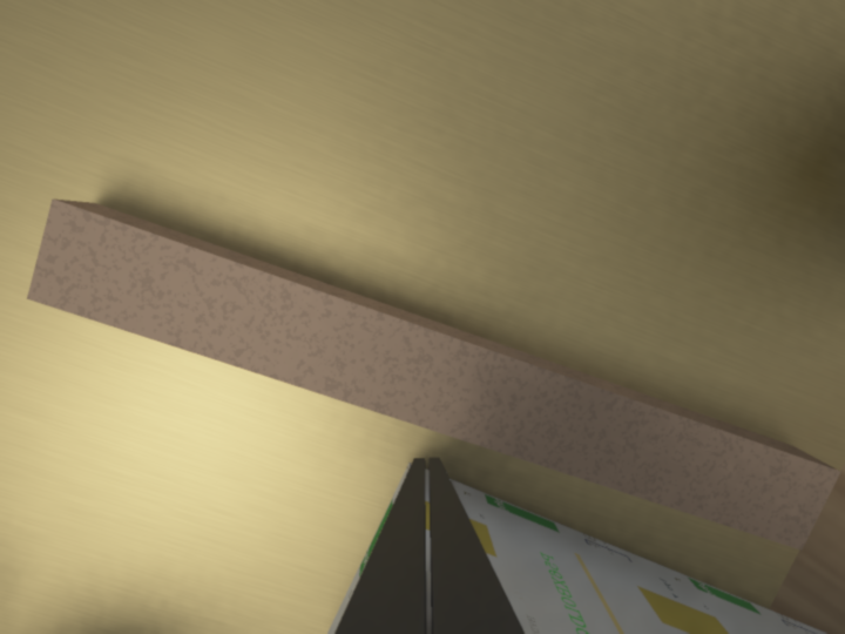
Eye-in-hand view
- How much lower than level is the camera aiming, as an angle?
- 80°
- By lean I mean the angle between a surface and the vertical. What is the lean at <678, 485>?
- 90°
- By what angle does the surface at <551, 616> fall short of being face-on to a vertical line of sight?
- 90°
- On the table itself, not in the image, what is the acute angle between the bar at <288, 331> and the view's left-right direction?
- 20°
